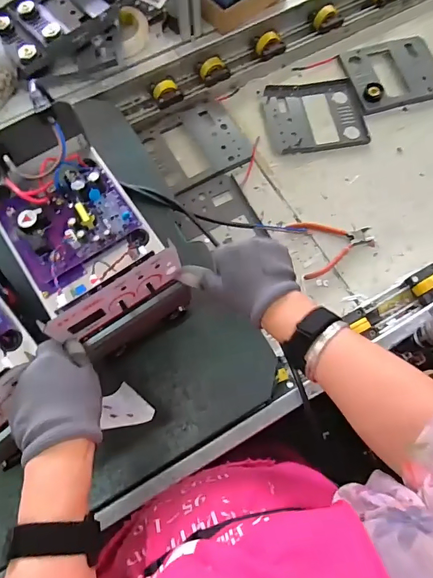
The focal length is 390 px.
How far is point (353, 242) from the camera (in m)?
0.691
